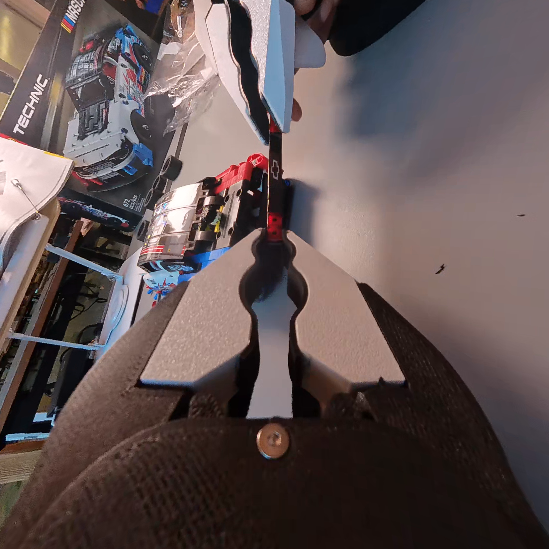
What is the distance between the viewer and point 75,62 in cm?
48.6

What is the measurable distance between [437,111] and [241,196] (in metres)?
0.136

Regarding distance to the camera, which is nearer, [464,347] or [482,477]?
[482,477]

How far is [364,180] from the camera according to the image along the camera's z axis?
17.9 cm

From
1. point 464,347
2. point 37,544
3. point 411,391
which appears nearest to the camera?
point 37,544

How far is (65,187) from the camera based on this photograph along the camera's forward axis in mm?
510

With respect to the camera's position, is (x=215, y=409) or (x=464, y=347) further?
(x=464, y=347)

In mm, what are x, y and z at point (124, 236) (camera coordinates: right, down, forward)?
(-1117, -292, 1979)

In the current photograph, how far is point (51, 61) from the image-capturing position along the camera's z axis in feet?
1.530

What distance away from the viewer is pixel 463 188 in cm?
13.3

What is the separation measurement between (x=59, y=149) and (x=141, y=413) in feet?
2.082

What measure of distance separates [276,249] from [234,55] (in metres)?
0.134

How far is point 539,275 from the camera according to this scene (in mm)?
105

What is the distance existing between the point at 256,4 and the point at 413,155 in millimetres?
125

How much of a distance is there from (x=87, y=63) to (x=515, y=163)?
0.709 metres

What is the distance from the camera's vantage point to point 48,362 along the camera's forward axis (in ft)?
4.768

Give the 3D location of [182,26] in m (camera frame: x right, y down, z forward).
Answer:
(-0.197, -0.535, 0.540)

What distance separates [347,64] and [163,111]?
52.8cm

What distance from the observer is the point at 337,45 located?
0.225 metres

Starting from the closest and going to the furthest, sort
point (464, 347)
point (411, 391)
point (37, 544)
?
point (37, 544) < point (411, 391) < point (464, 347)

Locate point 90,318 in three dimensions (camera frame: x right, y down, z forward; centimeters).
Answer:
(-184.4, 42.7, 272.3)

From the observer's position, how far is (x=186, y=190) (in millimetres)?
242

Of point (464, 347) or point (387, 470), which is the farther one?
point (464, 347)
